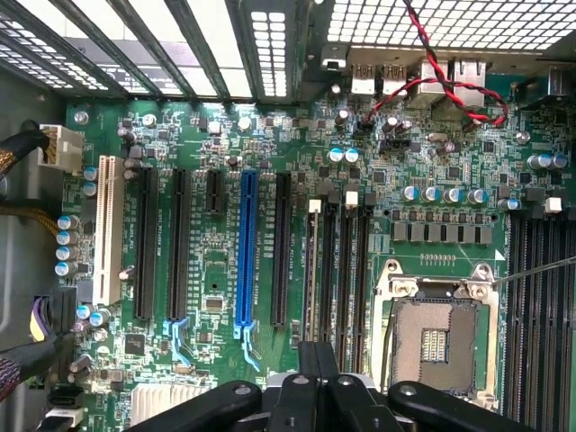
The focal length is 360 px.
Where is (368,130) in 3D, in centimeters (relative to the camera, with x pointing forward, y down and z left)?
(20.3, -5.1, -4.7)

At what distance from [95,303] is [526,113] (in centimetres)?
28.1

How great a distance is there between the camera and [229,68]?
174 mm

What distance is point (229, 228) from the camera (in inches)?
8.52

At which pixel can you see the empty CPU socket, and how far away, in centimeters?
(436, 337), 21.5 centimeters

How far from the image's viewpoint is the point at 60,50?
6.19 inches

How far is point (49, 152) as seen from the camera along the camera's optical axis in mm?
189

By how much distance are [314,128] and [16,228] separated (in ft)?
0.579

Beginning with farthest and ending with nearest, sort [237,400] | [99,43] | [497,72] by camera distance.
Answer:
[497,72] → [99,43] → [237,400]

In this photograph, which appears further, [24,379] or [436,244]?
[436,244]

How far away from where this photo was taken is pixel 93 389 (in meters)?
0.215

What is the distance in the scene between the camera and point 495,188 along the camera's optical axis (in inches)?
8.51

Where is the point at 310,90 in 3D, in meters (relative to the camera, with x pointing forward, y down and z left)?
(0.217, -0.080, -0.014)

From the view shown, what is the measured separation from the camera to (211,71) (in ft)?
0.572

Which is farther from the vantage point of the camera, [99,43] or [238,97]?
[238,97]

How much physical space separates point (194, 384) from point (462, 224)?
0.625 feet

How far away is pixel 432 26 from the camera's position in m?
0.161

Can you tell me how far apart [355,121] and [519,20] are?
0.091 metres
